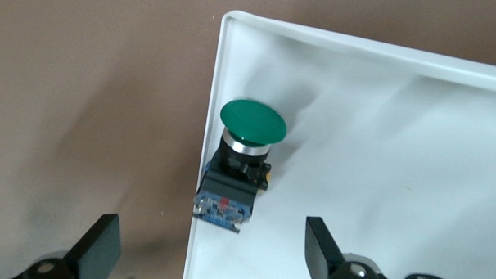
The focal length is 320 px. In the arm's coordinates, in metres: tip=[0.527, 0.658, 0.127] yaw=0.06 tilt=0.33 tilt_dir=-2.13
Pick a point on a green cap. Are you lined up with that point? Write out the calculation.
Green cap: at (251, 120)
Where the gripper would land: (226, 191)
Gap right in the picture ~ 0.013 m
Gap up in the picture ~ 0.043 m
Picture right, in the arm's axes = (cos(yaw), sin(yaw)) = (cos(0.06), sin(0.06)) = (0.998, 0.060)
Picture up, in the arm's axes = (-sin(yaw), cos(yaw)) = (-0.060, 0.998)
Move = gap right * picture right + gap up * picture up = 0.013 * (0.998, 0.060) + 0.043 * (-0.060, 0.998) = (0.010, 0.044) m
Target = tip + move = (0.527, 0.658) + (0.010, 0.044) = (0.537, 0.702) m
Length of the move = sqrt(0.010**2 + 0.044**2) = 0.045 m
Lined up (within 0.02 m)? 0.045 >= 0.02, so no
